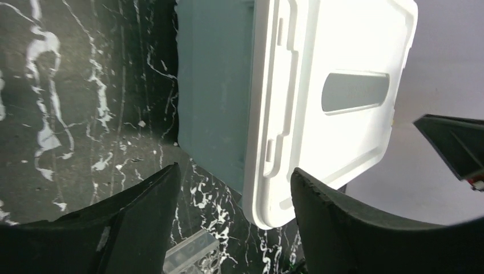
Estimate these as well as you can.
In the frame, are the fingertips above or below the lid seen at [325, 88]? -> Below.
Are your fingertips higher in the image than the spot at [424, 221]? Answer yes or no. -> Yes.
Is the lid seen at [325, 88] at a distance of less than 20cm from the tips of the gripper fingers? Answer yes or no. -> Yes.
